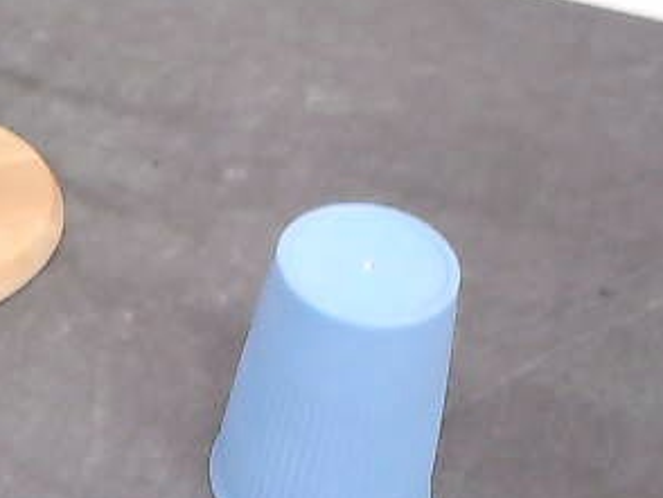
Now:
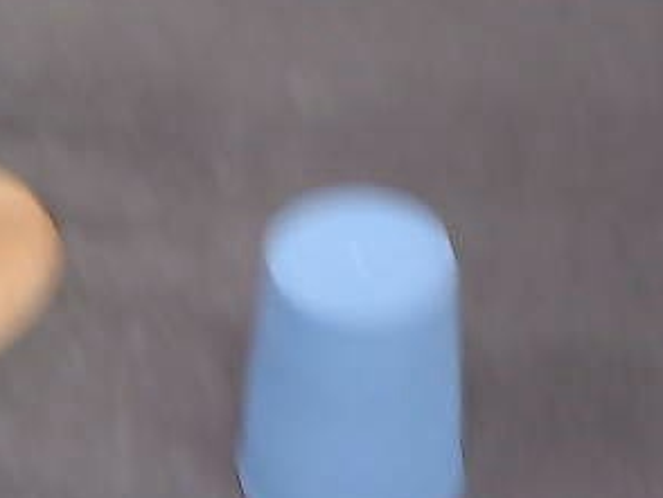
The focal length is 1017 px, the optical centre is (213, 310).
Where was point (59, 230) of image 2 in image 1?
[61, 197]
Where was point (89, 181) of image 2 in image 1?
[96, 153]
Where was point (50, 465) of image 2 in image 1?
[24, 431]
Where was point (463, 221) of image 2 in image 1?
[460, 249]
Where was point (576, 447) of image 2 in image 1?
[542, 486]
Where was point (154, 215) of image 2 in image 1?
[157, 197]
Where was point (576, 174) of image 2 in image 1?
[575, 219]
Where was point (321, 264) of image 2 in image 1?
[328, 275]
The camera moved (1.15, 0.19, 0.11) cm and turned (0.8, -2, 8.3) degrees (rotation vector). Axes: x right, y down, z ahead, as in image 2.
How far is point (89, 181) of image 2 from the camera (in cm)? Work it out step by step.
Match in image 1: (96, 153)
Lens distortion: small
With the camera's turn undone = (96, 153) rotated by (-0.8, 2, -8.3) degrees = (112, 184)
Parallax in x = 112 - 89 = 23 px
Pixels from centre = 112 - 213 = -101 px
Depth = (focal length · move right - pixels from centre · move ahead) / parallax = (1017 · 1.15 - (-101) · 0.11) / 23 = (1169.55 - (-11.11)) / 23 = 1180.66 / 23 = 51.3 cm
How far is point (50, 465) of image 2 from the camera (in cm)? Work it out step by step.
Match in image 1: (24, 431)
Lens distortion: small
With the camera's turn undone = (24, 431) rotated by (-0.8, 2, -8.3) degrees = (80, 468)
Parallax in x = 80 - 50 = 30 px
Pixels from centre = 80 - 213 = -133 px
Depth = (focal length · move right - pixels from centre · move ahead) / parallax = (1017 · 1.15 - (-133) · 0.11) / 30 = (1169.55 - (-14.63)) / 30 = 1184.18 / 30 = 39.5 cm
